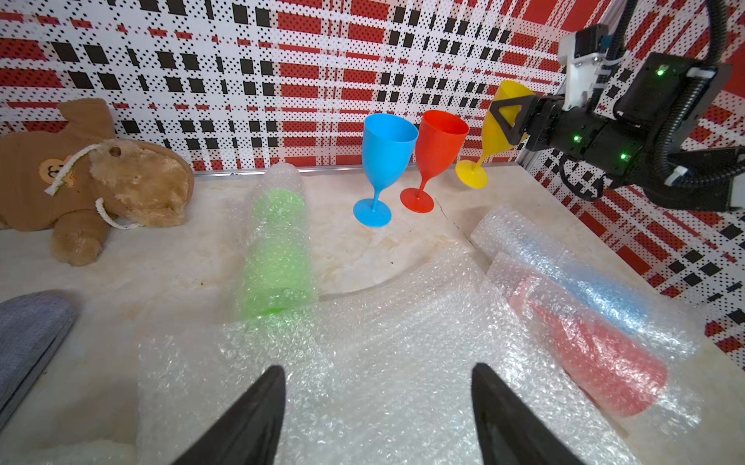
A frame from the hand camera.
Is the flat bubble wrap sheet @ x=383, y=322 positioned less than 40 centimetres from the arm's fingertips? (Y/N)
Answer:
Y
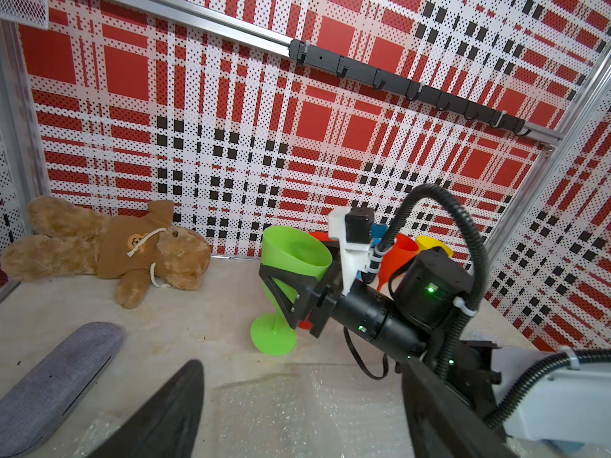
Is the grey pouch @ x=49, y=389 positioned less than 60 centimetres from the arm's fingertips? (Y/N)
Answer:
Y
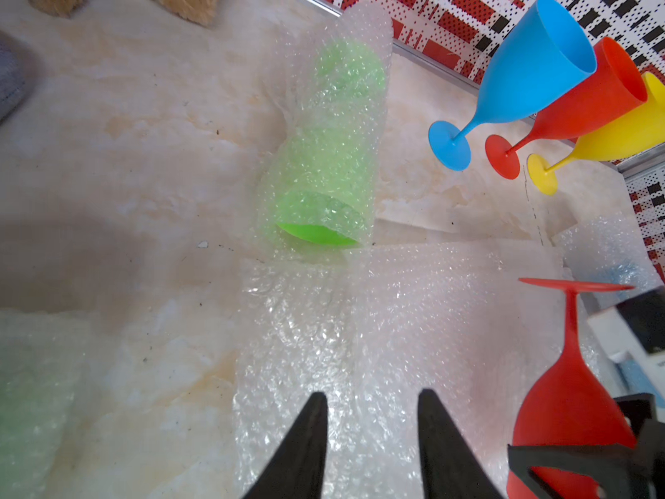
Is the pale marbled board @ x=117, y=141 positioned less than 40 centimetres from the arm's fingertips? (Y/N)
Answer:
Y
